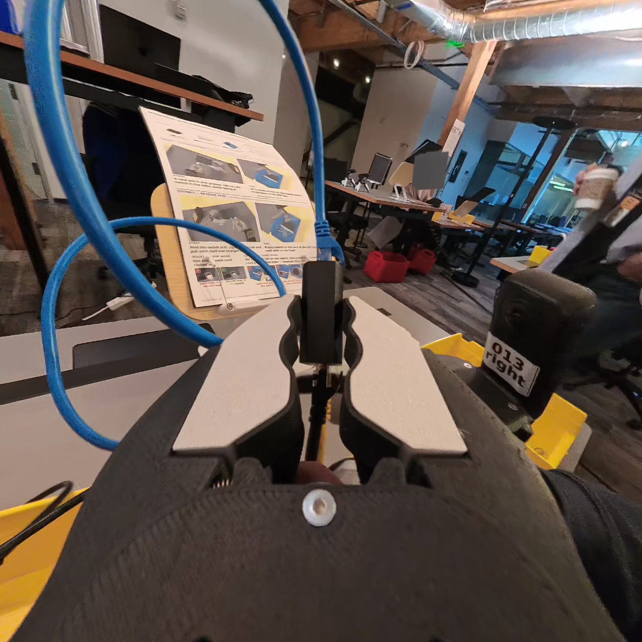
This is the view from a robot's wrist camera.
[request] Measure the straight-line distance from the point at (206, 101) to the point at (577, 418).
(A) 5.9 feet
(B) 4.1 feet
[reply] A
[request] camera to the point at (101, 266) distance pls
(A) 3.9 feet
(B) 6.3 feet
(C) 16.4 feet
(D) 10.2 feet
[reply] B
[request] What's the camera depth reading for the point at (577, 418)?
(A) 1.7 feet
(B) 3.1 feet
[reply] A
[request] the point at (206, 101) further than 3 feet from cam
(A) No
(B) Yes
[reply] B
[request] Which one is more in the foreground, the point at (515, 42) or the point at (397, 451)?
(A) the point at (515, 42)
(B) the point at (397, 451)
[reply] B
